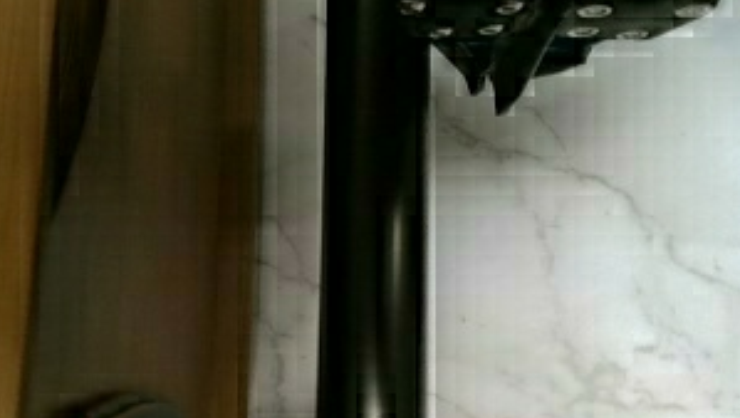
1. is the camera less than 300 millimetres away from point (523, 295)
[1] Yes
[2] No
1
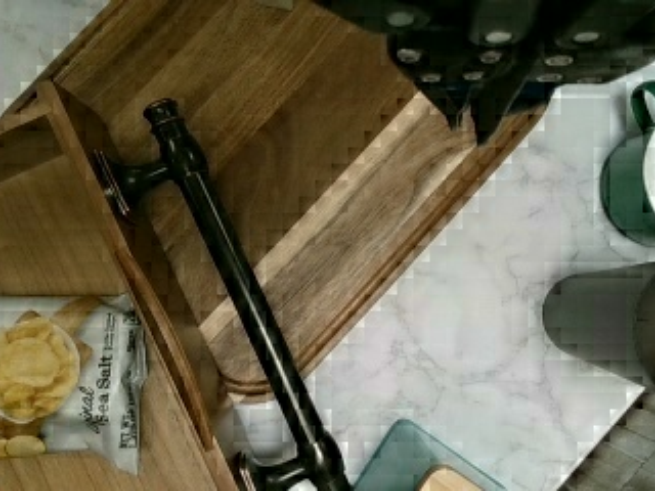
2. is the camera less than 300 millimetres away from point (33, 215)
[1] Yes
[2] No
2
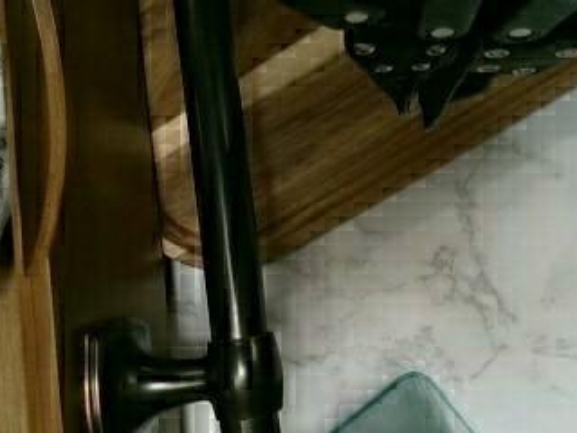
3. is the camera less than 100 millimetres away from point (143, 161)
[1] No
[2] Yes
1
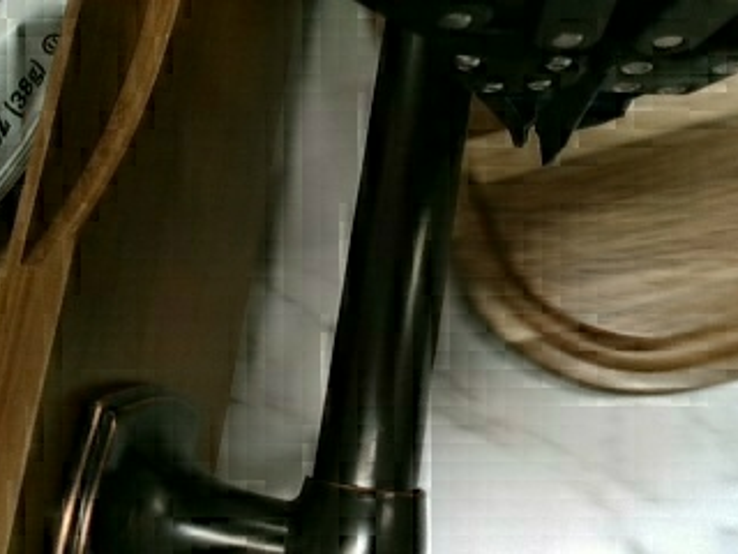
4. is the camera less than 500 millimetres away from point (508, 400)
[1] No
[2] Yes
2
